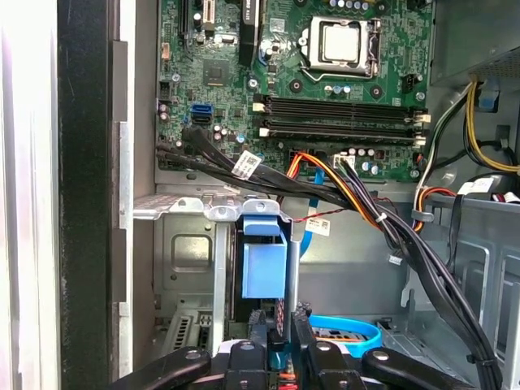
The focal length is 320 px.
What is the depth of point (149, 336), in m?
0.266
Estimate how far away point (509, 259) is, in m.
0.209
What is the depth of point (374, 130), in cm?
28.8
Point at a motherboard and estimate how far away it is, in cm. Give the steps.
Pixel: (279, 77)
Edge pixels: (157, 85), (425, 91)
Span in pixels = sqrt((425 - 157)^2 + (91 - 85)^2) = 268 px
Real span ≈ 24.3 cm
Depth = focal length * real span / span in pixels = 320 * 24.3 / 268 = 29.0 cm
